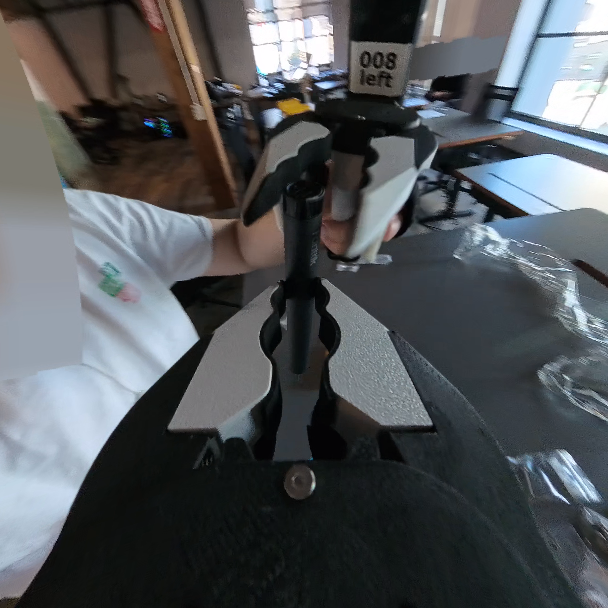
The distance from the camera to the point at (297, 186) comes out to 10.2 cm.
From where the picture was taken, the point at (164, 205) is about 377.4 cm away.
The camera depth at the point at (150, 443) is 6.0 cm.
